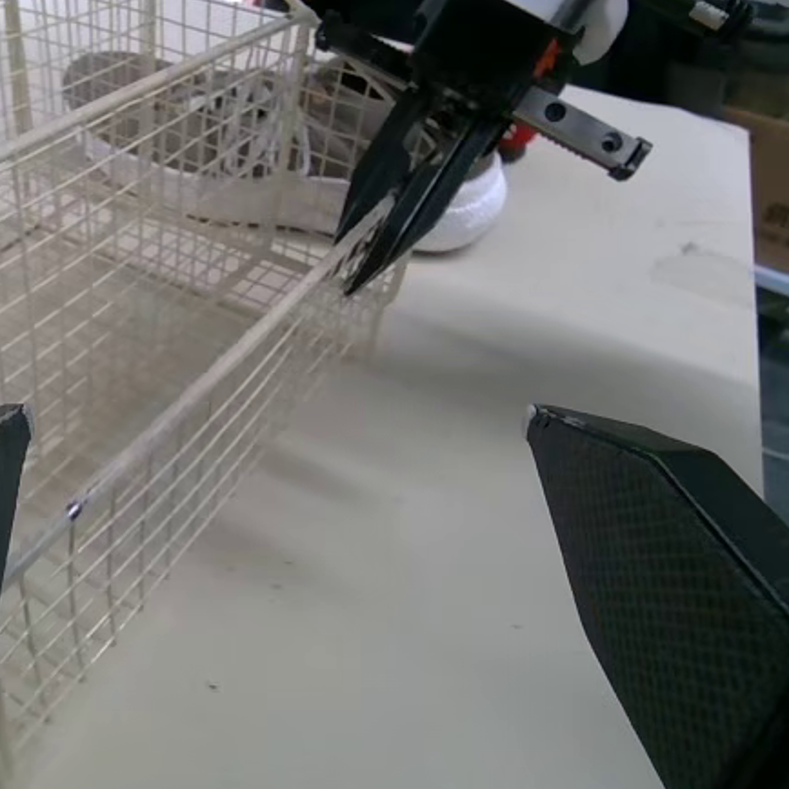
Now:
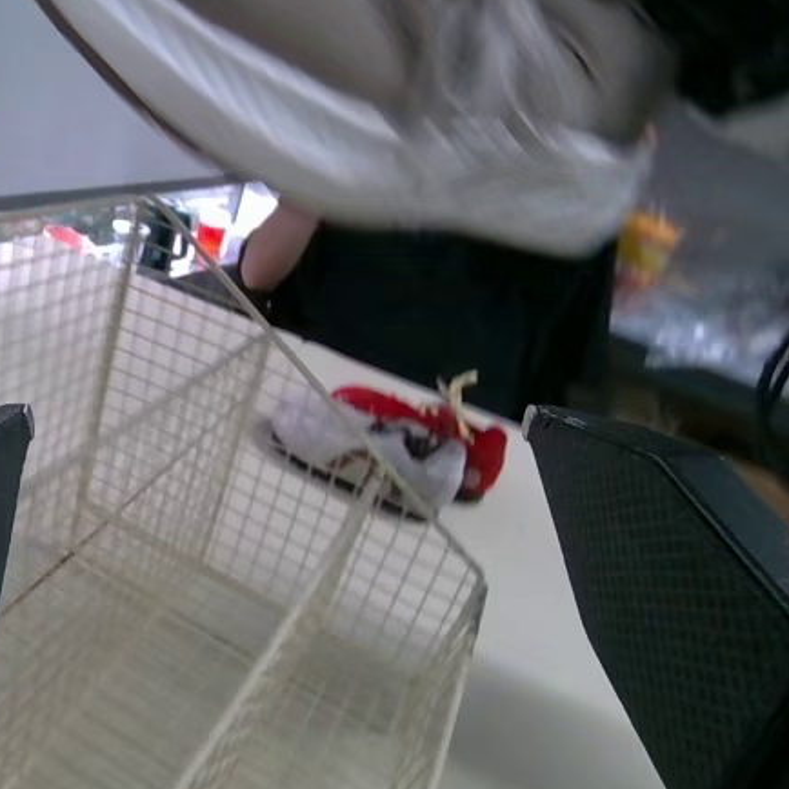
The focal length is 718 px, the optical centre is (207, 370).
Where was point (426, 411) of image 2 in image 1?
hidden
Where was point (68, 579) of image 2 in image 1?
[10, 236]
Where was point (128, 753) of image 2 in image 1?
[56, 377]
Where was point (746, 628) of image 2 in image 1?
on the gripper
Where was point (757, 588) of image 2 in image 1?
on the gripper
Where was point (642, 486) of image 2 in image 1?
on the gripper
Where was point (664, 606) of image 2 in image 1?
on the gripper
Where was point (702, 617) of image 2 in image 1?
on the gripper
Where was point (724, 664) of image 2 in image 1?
on the gripper
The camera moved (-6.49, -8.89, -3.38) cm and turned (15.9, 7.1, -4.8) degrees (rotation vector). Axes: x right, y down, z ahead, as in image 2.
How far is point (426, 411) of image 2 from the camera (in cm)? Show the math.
Match in image 1: hidden, so can't triangulate
Depth by eye: about 56.9 cm
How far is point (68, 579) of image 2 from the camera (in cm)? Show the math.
Match in image 1: (10, 236)
Lens distortion: small
Corrected for the turn = (10, 236) rotated by (-15.9, -7.1, 4.8) degrees = (-82, 415)
Parallax in y = 415 - 579 = -164 px
Pixels from centre = 415 - 370 = 45 px
Depth = (focal length * move down - pixels from centre * move ahead) / parallax = (718 * (-8.89) - 45 * (-3.38)) / (-164) = (-6383.02 - (-152.1)) / (-164) = -6230.92 / (-164) = 38.0 cm
